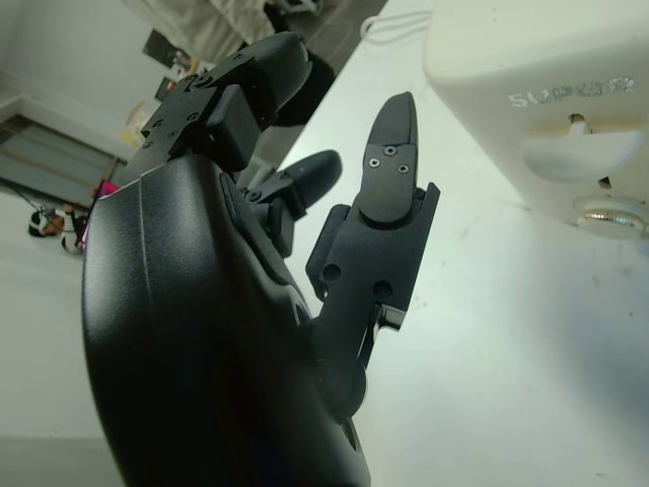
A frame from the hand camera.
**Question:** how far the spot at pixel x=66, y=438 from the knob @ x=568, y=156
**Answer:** 1547 millimeters.

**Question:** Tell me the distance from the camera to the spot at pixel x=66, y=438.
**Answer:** 1040 millimeters.

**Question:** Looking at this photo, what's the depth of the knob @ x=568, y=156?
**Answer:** 108 millimeters.

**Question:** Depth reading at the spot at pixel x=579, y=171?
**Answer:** 104 millimeters.

